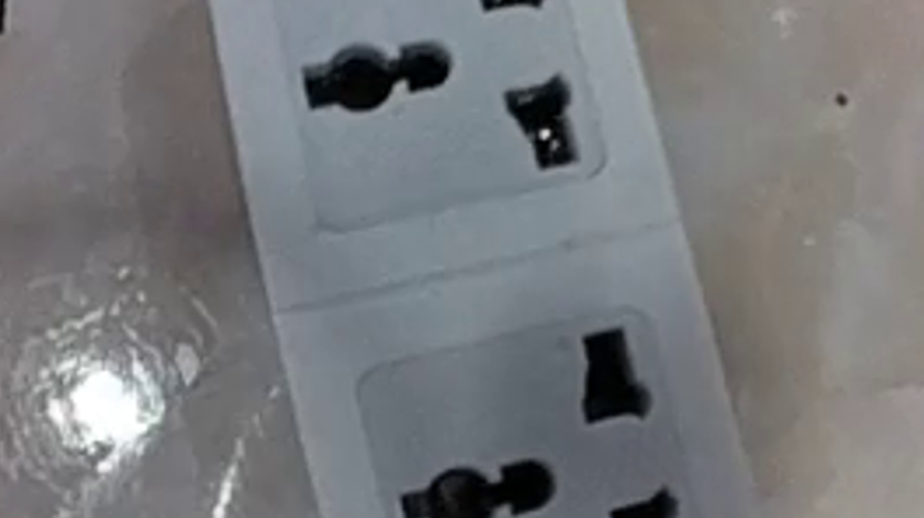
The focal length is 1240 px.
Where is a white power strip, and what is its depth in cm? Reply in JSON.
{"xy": [530, 477], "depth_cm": 13.7}
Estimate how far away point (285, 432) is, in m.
0.160
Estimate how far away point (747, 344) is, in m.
0.175
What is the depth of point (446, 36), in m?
0.142
